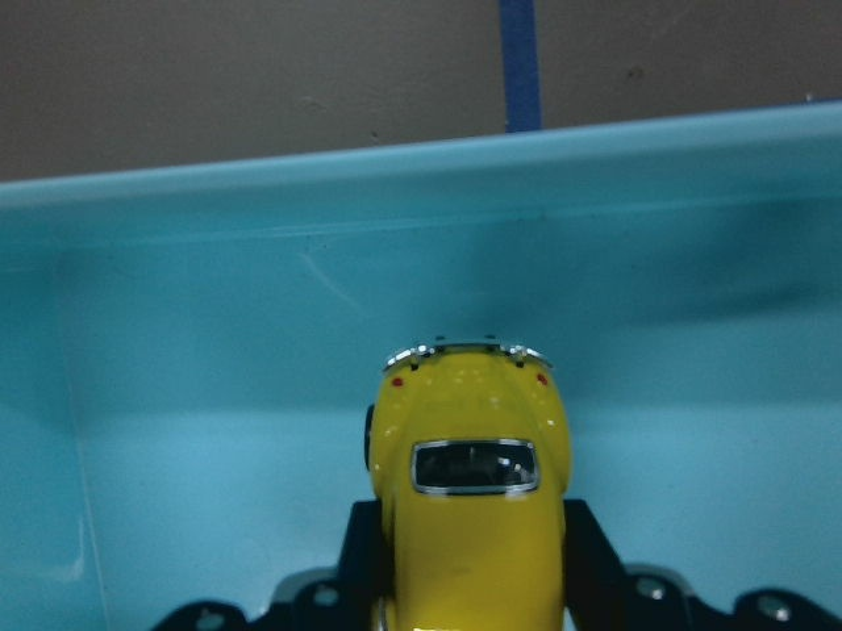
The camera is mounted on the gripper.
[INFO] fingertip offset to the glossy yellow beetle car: 2 mm left, 35 mm up, 20 mm back
